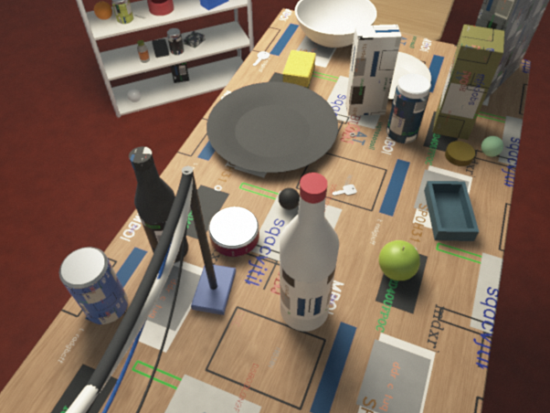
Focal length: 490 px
What's the distance to the bowl at <333, 16> from the camera position?
1. 1286.5 cm 2. 271.5 cm 3. 124.7 cm 4. 591.0 cm

3. 124.7 cm

Guess how far the box at <469, 80> is from the lens.
1. 62.7 cm 2. 88.9 cm 3. 44.2 cm

2. 88.9 cm

Work out how far the bottle at <308, 259> is from the box at <469, 80>.
1. 84.8 cm 2. 52.0 cm

2. 52.0 cm

What distance is there between the can at <234, 231> and the bowl at <333, 16>?
1. 116.1 cm 2. 189.4 cm 3. 71.2 cm

3. 71.2 cm

Estimate how far from the lens the bottle at <308, 259> is.
1. 156.2 cm 2. 59.3 cm 3. 253.4 cm 4. 96.3 cm

2. 59.3 cm

From the camera, how far is point <99, 195>?
1. 298.5 cm 2. 422.4 cm 3. 597.7 cm 4. 211.0 cm

4. 211.0 cm

